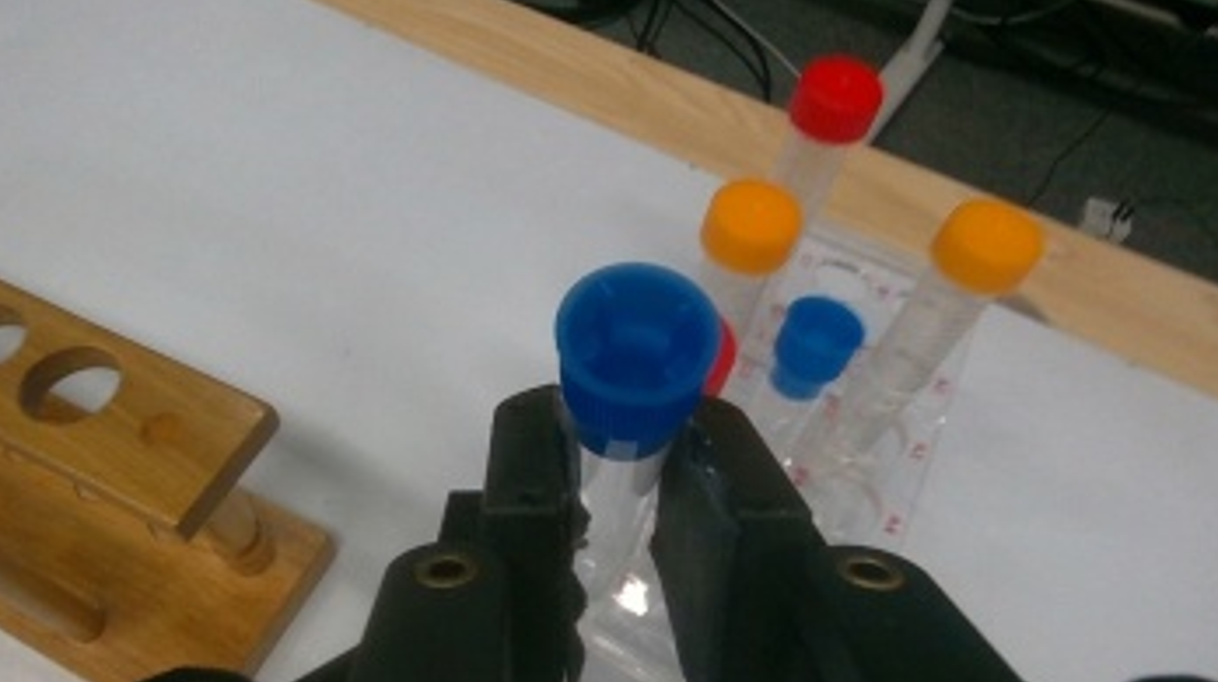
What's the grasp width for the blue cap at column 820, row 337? 0.6 inches
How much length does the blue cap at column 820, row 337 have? 0.9 inches
